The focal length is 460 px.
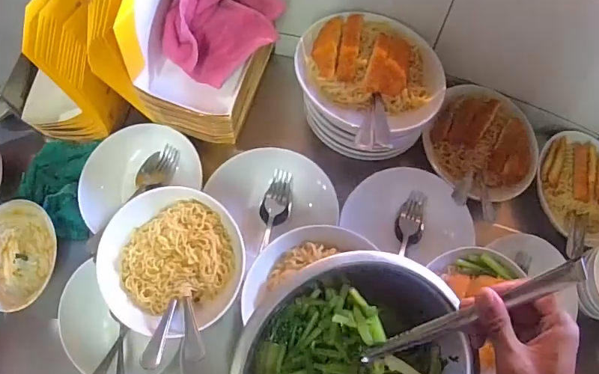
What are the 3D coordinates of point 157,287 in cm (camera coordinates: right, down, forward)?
(-16.1, 11.1, 49.6)

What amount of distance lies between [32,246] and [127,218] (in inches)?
8.08

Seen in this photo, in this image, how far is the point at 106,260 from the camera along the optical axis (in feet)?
1.642

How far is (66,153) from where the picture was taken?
650 mm

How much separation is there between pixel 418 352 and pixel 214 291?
0.767 ft

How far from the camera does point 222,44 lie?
1.773ft

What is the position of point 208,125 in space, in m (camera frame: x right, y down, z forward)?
(-0.111, -0.078, 0.562)

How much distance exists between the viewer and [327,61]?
51.2cm

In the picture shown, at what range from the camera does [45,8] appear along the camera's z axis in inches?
16.49

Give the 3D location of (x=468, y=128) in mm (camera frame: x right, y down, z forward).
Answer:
(233, -87, 608)

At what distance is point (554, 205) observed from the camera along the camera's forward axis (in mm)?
593

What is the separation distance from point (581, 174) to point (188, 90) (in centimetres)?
54.3

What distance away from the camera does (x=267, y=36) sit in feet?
1.744

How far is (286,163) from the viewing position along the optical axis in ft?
2.048

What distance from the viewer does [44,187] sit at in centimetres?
60.1
